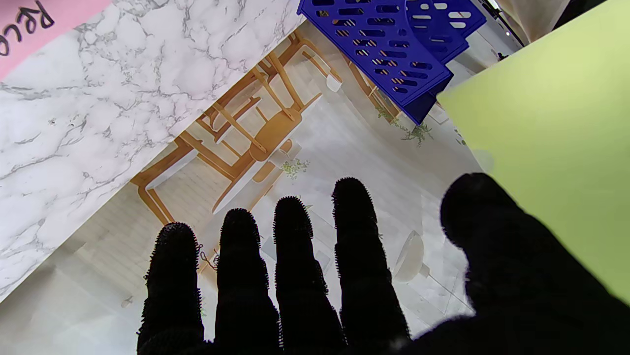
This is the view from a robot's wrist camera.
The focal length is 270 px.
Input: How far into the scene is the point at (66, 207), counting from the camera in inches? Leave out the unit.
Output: 12.5
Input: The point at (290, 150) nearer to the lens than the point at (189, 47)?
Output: no
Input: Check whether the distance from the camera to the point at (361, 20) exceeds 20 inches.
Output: no
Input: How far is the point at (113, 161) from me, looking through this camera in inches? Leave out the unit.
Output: 13.2
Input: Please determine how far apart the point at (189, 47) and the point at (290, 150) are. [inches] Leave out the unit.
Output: 15.7
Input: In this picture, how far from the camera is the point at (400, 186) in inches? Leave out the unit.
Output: 30.0
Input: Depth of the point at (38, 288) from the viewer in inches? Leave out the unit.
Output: 15.1
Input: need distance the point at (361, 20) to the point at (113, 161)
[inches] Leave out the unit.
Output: 15.9
